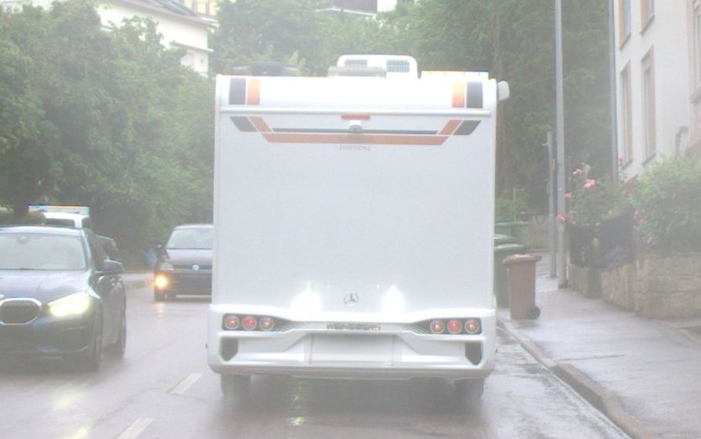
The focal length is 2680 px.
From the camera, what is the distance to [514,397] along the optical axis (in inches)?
812

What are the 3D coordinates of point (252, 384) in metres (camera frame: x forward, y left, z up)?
(20.59, 0.75, -1.25)

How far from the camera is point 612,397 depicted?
2195 centimetres

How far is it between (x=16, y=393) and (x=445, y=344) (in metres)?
4.54

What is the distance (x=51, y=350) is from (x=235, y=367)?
6.69 meters

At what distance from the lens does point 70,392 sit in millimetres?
23237

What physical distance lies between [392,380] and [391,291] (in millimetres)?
676

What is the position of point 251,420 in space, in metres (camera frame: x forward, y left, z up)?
(20.40, 0.76, -1.51)

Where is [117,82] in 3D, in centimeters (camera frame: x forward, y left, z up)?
(5629, 487, 284)

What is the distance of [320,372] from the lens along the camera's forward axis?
20337mm

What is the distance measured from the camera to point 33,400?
22180 millimetres

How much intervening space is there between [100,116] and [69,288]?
2854cm

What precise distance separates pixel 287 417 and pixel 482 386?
1.51 meters

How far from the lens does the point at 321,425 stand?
20.4 meters

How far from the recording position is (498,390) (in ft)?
69.0

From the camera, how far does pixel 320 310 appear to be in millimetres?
20417

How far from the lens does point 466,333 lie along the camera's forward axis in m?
20.3

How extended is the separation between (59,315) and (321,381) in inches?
268
